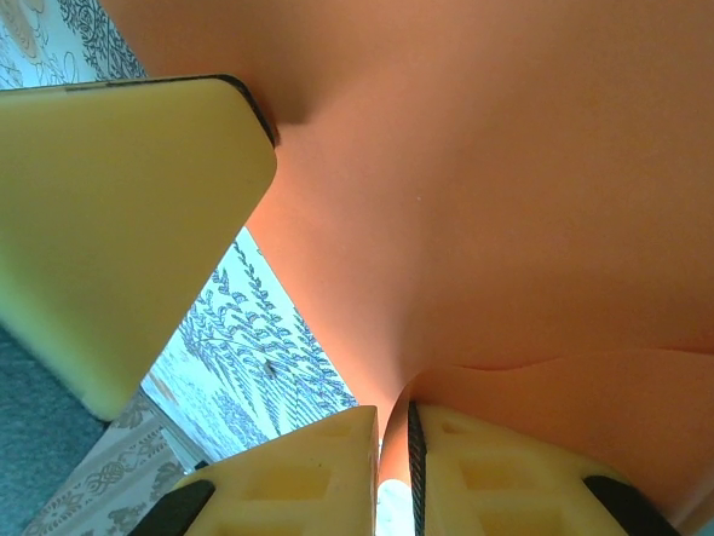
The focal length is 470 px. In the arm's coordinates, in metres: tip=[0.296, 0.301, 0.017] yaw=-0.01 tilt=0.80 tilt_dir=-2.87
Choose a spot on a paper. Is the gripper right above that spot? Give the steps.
Paper: pixel (508, 161)
Where the gripper would land: (400, 421)
Gap right in the picture ≈ 0.012 m
Gap up in the picture ≈ 0.060 m
Picture right, in the arm's axes = (cos(yaw), sin(yaw)) = (cos(-0.01), sin(-0.01)) = (1.000, -0.010)
Picture up, in the arm's axes = (-sin(yaw), cos(yaw)) = (0.010, 1.000)
Move = gap right × picture right + gap up × picture up = 0.012 × (1.000, -0.010) + 0.060 × (0.010, 1.000) = (0.013, 0.060) m
Goal = tip + move = (0.296, 0.301) + (0.013, 0.060) = (0.309, 0.361) m
Length of the move = √(0.013² + 0.060²) = 0.061 m
Lined up (within 0.02 m)? 0.061 ≥ 0.02, so no
